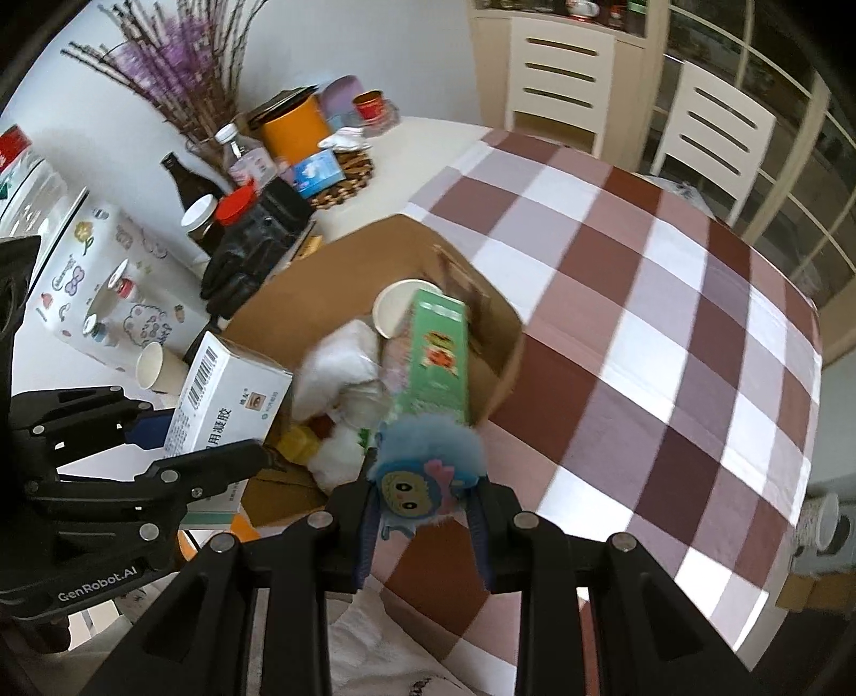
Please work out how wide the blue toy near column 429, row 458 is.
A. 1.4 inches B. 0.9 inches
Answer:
A.
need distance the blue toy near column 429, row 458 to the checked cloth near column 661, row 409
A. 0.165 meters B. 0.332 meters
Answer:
B.
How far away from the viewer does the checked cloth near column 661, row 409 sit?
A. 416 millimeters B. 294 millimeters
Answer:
B.
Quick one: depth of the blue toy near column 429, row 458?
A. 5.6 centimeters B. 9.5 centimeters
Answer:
B.
